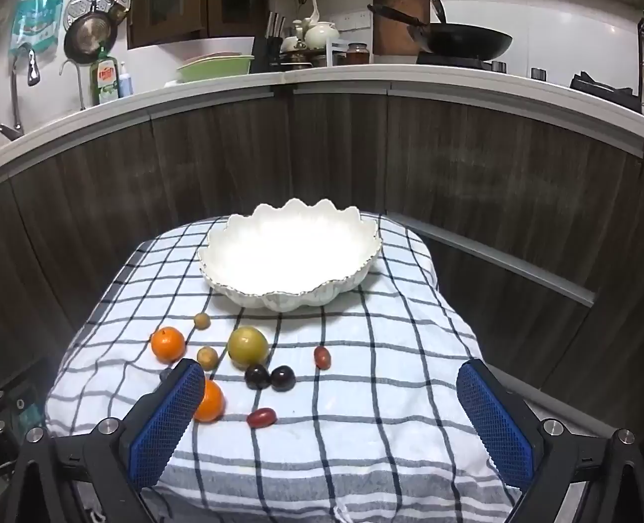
What's the z-distance of the spot at (x=398, y=174) from the camera? Tell me briefly.
Answer: 741 mm, roughly.
What's the z-distance of the spot at (x=207, y=171) from the camera? Tell me briefly.
Answer: 816 mm, roughly.
What's the z-distance of the spot at (x=434, y=335) from the camera? Tell me briefly.
Answer: 359 mm, roughly.
What's the z-distance of the spot at (x=322, y=288) from the camera? Tell me briefly.
Answer: 368 mm, roughly.
What's the z-distance of the spot at (x=118, y=194) from the camera? Tell me briefly.
Answer: 644 mm, roughly.
